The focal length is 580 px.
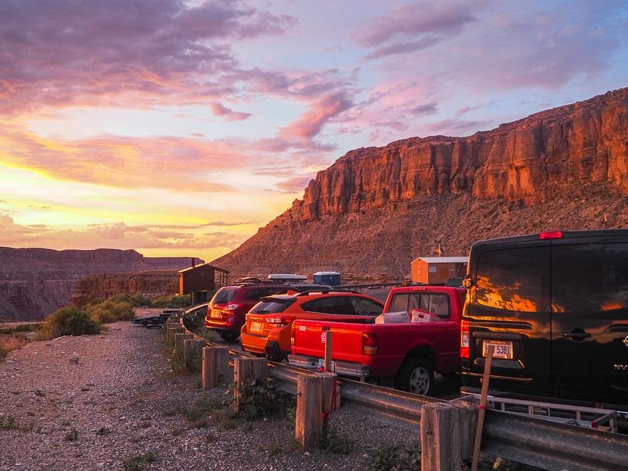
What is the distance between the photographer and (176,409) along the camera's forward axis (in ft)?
28.9

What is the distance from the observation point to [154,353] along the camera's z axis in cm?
1621

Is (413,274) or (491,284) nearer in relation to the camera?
(491,284)

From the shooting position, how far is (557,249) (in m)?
5.63

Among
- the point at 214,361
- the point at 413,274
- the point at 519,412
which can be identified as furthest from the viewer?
the point at 413,274

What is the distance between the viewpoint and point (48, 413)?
9.27m

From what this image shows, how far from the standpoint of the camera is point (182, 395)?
9887mm

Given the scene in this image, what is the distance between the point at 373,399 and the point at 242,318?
425 inches

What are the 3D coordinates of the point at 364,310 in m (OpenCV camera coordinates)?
(1.03, 1.51, 11.85)

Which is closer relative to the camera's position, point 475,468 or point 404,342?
point 475,468

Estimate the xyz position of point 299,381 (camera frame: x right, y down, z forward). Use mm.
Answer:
(-160, 1587, 6342)

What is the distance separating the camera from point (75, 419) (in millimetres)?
8750

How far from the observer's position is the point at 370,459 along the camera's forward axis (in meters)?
5.91

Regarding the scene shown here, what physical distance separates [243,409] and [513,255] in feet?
13.6

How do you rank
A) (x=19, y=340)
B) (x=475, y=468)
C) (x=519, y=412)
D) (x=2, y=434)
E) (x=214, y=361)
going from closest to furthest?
(x=475, y=468) → (x=519, y=412) → (x=2, y=434) → (x=214, y=361) → (x=19, y=340)

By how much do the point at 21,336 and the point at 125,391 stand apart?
54.6 feet

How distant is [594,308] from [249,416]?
14.8ft

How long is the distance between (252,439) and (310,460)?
120 cm

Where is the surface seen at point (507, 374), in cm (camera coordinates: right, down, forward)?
(192, 138, 583)

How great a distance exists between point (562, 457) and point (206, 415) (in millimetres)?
5458

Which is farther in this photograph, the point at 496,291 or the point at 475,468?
the point at 496,291

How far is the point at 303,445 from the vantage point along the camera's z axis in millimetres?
6183

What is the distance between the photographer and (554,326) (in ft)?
18.1
